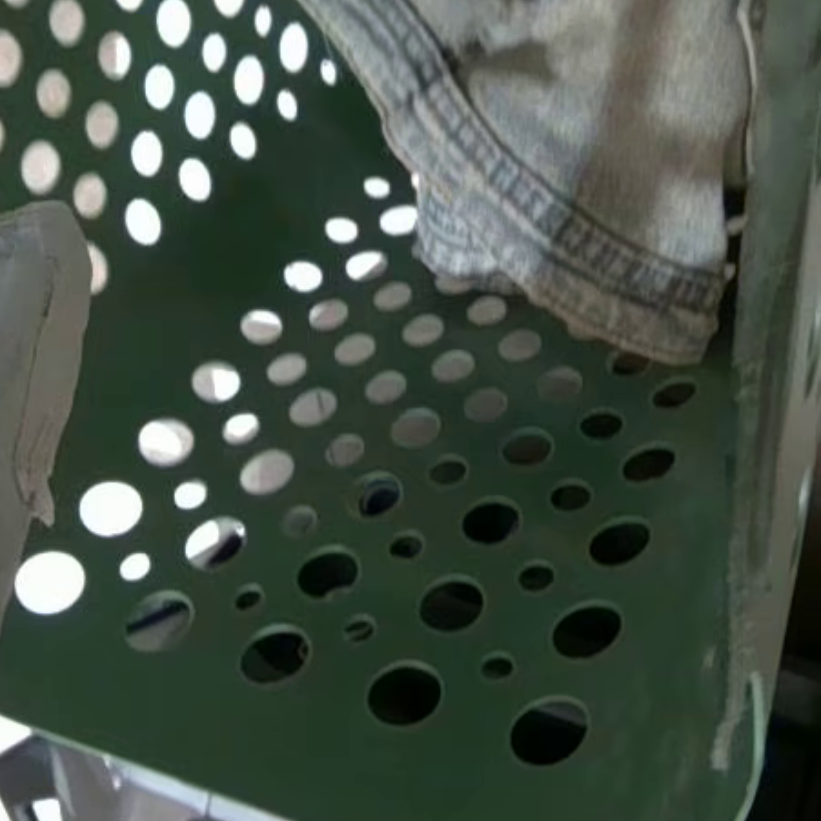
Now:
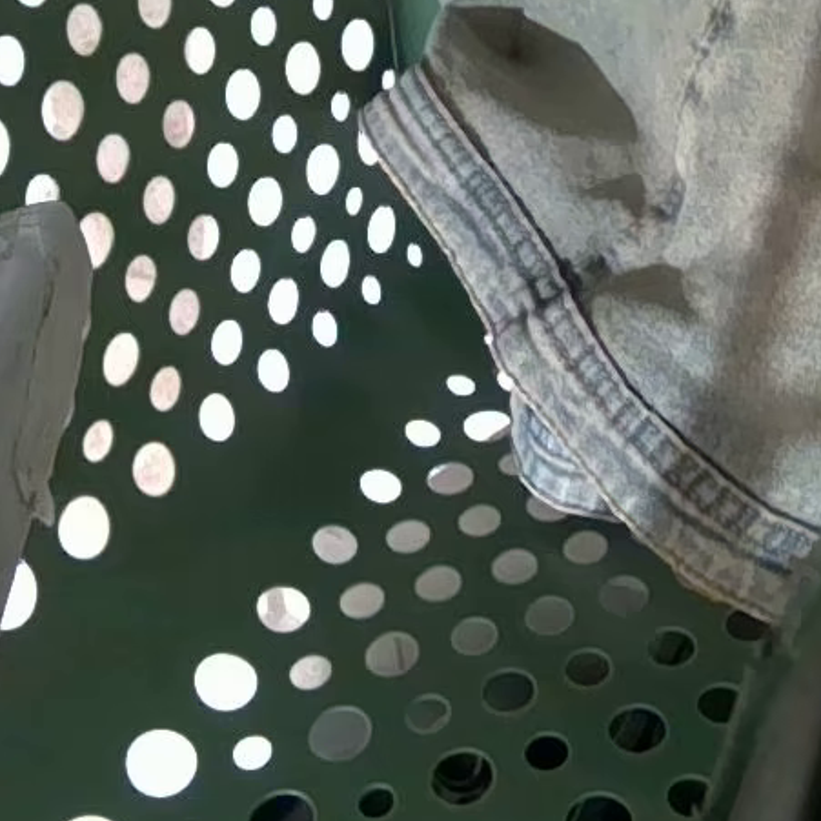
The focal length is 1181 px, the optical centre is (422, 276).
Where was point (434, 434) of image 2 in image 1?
[352, 230]
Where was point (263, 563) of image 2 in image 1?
[194, 344]
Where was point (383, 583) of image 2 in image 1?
[305, 353]
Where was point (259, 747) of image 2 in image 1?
[196, 489]
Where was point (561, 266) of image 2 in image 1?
[442, 51]
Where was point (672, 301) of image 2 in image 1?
[536, 68]
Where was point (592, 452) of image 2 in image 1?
[474, 211]
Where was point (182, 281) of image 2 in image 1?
[97, 95]
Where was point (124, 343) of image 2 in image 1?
[43, 152]
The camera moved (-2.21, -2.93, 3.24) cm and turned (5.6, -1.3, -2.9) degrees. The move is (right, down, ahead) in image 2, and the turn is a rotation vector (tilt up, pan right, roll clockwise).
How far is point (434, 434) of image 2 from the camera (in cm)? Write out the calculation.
Same point in image 1: (352, 230)
Lens distortion: small
Without the rotation = (352, 230) rotated by (-5.6, 1.3, 2.9) degrees = (378, 343)
Shift in y = 343 - 434 = -91 px
Pixels from centre = 343 - 276 = 67 px
Depth = (focal length × move down - pixels from centre × move ahead) / shift = (1181 × (-2.93) - 67 × 3.24) / (-91) = (-3460.33 - 217.08) / (-91) = -3677.41 / (-91) = 40.4 cm
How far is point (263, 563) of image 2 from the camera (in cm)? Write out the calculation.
Same point in image 1: (194, 344)
Lens distortion: small
Without the rotation = (194, 344) rotated by (-5.6, 1.3, 2.9) degrees = (213, 449)
Shift in y = 449 - 563 = -114 px
Pixels from centre = 449 - 276 = 173 px
Depth = (focal length × move down - pixels from centre × move ahead) / shift = (1181 × (-2.93) - 173 × 3.24) / (-114) = (-3460.33 - 560.52) / (-114) = -4020.85 / (-114) = 35.3 cm
